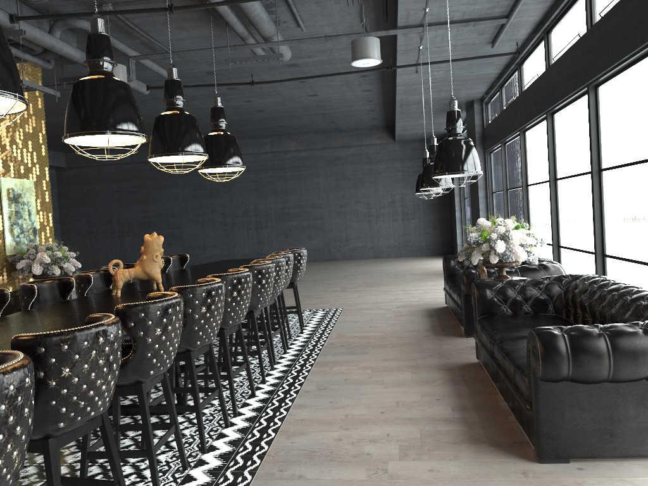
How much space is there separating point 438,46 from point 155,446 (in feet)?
22.3

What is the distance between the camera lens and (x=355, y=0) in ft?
24.5

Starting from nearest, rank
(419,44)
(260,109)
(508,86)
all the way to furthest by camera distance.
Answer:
1. (419,44)
2. (508,86)
3. (260,109)

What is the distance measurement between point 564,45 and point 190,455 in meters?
6.07

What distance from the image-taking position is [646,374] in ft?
9.85

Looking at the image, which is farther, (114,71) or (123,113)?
(114,71)

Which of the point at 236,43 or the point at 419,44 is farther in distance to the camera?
the point at 236,43

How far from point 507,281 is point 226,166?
361 cm

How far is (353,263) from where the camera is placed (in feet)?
57.4

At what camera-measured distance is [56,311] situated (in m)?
4.05

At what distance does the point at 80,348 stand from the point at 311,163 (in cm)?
1703

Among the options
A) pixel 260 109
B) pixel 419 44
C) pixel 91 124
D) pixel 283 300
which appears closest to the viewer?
pixel 91 124

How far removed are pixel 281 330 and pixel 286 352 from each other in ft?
0.84

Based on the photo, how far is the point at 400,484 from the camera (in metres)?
3.06

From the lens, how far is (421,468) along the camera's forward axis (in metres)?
3.24

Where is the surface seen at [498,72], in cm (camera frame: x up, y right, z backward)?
(287, 305, -977)

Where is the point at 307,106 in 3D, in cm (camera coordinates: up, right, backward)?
(334, -41, -1432)

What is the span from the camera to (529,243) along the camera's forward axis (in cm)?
551

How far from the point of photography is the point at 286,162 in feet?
62.7

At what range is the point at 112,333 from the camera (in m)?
2.40

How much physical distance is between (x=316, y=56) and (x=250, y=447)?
7753 millimetres

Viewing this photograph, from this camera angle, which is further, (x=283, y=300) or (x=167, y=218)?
(x=167, y=218)

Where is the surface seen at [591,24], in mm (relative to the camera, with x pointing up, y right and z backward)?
(2149, 2713, -5681)
